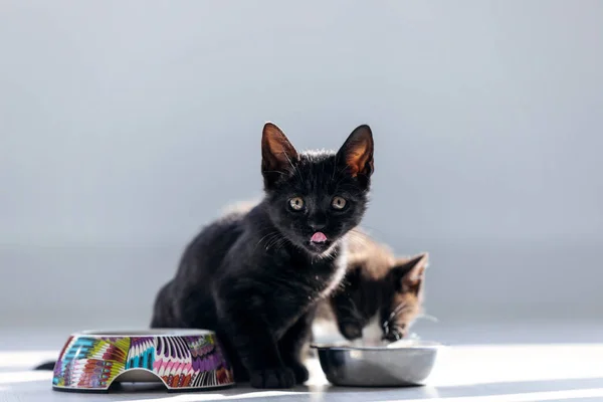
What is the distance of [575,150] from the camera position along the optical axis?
595 cm

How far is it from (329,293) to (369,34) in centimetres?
373

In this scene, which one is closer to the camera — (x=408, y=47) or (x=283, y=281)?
(x=283, y=281)

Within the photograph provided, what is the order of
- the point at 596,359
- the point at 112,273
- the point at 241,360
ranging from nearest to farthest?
the point at 241,360, the point at 596,359, the point at 112,273

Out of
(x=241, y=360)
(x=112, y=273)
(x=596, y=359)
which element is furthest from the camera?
(x=112, y=273)

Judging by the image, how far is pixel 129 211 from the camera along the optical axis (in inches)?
225

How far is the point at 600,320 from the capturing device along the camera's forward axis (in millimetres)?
5293

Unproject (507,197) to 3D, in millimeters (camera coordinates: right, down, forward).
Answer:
(1349, -23, 5855)

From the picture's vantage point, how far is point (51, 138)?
18.6 ft

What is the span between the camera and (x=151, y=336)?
2.25 meters

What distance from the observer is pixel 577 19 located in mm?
6117

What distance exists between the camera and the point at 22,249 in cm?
547

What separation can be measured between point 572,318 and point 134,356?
12.7 ft

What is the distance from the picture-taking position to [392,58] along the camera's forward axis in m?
6.03

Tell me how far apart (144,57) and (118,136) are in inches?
21.5

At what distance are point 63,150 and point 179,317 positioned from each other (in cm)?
326

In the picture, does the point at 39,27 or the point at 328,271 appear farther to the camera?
the point at 39,27

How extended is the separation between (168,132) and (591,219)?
2.83m

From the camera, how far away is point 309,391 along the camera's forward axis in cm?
230

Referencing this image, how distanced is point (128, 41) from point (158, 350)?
3.93 meters

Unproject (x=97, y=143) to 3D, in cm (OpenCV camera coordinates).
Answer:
(-131, -37, 573)

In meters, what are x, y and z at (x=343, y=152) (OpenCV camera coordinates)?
(0.11, -0.13, 2.35)

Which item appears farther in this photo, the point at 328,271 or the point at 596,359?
the point at 596,359
